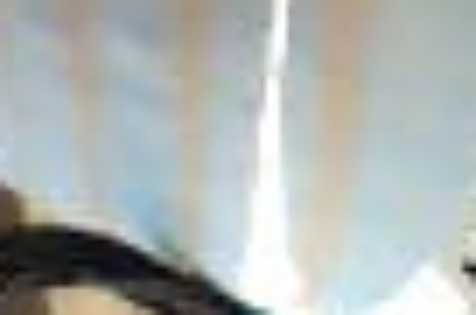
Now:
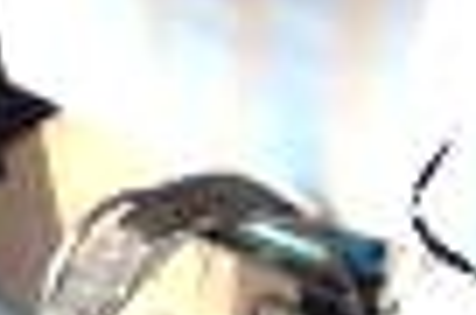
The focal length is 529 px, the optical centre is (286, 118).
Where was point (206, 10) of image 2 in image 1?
[42, 47]
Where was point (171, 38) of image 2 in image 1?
[17, 80]
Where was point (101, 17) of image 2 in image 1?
out of view
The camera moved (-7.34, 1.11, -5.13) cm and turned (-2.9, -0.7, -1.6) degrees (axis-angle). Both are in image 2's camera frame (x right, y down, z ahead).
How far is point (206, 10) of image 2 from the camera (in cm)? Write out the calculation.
Same point in image 1: (42, 47)
Lens distortion: too large to triangulate
Estimated depth ≈ 30.6 cm
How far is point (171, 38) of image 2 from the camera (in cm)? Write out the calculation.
Same point in image 1: (17, 80)
Lens distortion: too large to triangulate
Estimated depth ≈ 32.7 cm
